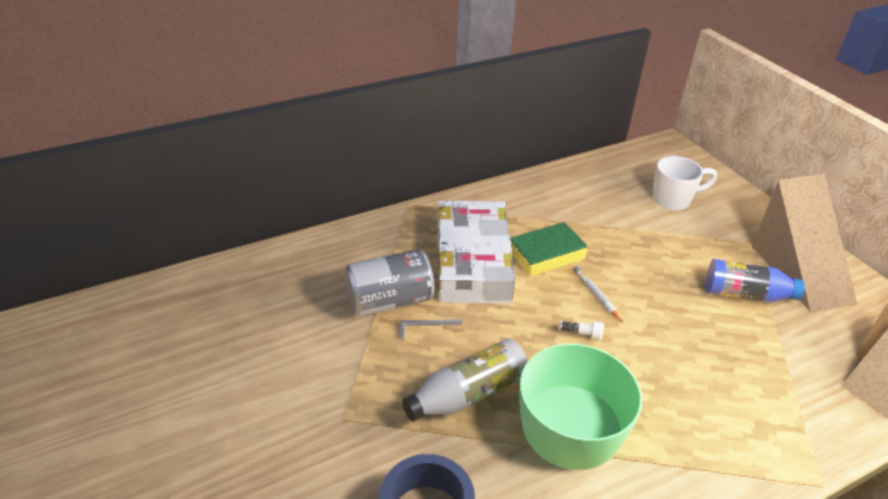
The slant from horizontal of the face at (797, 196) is 40 degrees.
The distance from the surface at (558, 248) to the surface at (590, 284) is 7.4cm.
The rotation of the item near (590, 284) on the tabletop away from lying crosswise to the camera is 66 degrees.
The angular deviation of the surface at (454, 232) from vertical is 90 degrees.
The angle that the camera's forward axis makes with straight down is 50 degrees.
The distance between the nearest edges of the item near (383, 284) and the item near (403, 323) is 1.7cm.
